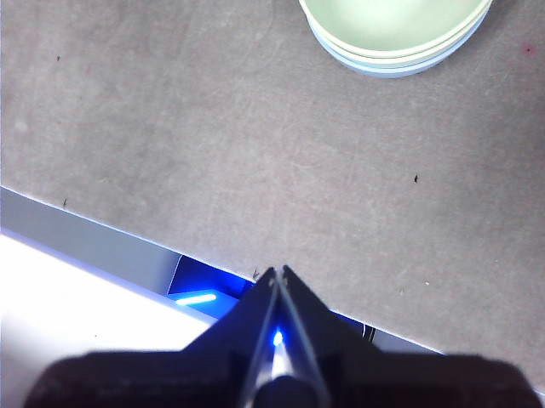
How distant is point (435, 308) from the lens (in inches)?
12.31

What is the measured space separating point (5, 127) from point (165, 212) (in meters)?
0.22

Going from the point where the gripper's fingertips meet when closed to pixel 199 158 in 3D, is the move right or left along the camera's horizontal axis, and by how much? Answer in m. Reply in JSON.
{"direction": "left", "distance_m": 0.077}

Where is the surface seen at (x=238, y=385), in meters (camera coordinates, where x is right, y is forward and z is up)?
(-0.007, 0.066, -0.031)

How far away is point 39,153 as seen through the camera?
41.6 centimetres

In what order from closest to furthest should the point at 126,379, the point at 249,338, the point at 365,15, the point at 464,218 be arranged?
the point at 126,379 < the point at 249,338 < the point at 464,218 < the point at 365,15

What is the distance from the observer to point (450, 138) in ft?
1.04

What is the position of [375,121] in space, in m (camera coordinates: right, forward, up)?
(0.084, 0.333, 0.070)

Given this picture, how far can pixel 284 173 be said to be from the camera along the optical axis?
35.0 cm

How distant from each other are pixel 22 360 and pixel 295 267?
32.1cm

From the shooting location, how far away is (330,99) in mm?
343

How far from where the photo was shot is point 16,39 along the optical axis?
1.421 feet

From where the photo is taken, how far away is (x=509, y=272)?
30.1 centimetres

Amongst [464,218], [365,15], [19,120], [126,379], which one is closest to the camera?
[126,379]

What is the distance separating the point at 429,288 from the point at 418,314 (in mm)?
23

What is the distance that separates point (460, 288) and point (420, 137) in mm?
128

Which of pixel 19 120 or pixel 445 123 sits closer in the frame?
pixel 445 123

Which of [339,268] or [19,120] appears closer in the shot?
[339,268]

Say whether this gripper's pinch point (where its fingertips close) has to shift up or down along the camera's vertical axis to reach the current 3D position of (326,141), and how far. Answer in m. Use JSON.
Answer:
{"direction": "up", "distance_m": 0.081}

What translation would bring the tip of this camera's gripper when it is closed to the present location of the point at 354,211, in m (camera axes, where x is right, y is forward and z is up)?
(0.066, 0.199, 0.018)

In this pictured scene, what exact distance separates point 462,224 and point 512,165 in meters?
0.06

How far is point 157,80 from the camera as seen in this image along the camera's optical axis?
1.266ft

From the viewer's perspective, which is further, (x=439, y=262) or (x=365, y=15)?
(x=365, y=15)

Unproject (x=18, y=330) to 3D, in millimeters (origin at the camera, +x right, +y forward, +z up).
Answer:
(-283, 416, -139)

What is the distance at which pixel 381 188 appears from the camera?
328 mm

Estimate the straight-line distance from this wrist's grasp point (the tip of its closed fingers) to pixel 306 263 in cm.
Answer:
21.0

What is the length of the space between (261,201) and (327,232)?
66 mm
